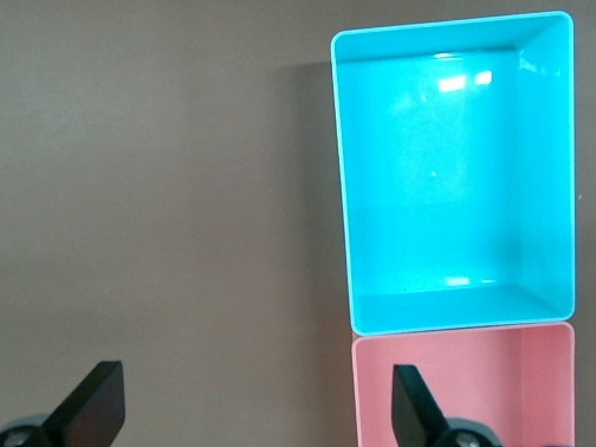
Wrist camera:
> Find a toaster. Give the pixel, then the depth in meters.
I can't find the toaster in this picture.
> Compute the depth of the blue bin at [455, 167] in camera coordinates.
about 0.573 m
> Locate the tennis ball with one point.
I can't find the tennis ball in this picture.
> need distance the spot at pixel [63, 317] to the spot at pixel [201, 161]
about 0.283 m
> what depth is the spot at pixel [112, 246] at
about 0.594 m
